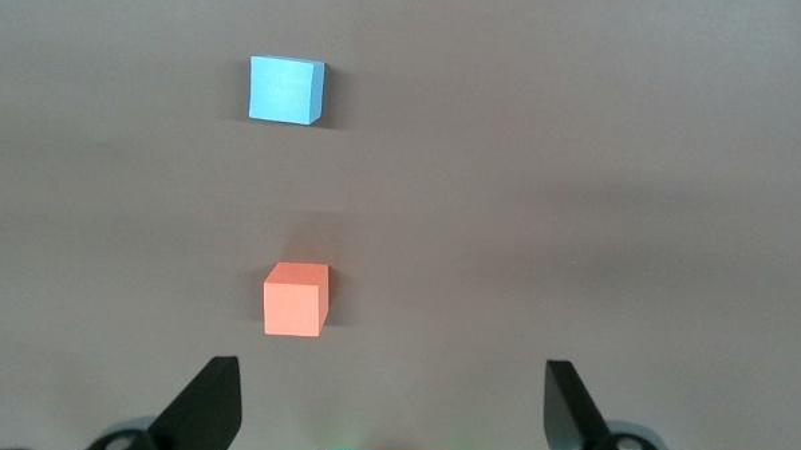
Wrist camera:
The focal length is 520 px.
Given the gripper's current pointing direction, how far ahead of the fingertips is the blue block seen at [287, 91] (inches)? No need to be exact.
14 inches
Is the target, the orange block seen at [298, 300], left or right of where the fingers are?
left
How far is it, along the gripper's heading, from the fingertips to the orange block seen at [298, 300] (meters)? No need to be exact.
0.40 meters
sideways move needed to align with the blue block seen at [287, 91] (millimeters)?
left 128 millimeters
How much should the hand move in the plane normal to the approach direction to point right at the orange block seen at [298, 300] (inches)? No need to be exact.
left 5 inches, down 5 inches
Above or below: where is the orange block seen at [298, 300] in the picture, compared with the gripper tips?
above
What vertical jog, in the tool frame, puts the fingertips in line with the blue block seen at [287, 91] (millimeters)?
up 108 millimeters
